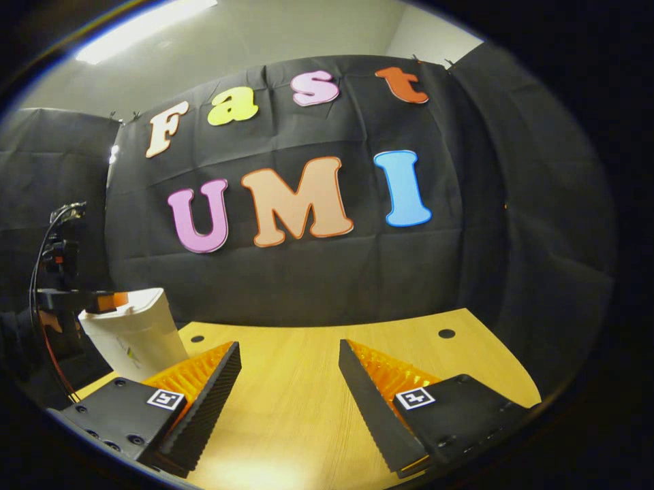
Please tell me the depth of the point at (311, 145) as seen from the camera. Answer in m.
approximately 0.755 m

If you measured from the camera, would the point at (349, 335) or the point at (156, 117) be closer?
the point at (349, 335)

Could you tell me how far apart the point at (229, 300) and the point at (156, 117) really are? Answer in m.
approximately 1.271 m

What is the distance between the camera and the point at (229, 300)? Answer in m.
approximately 0.822 m

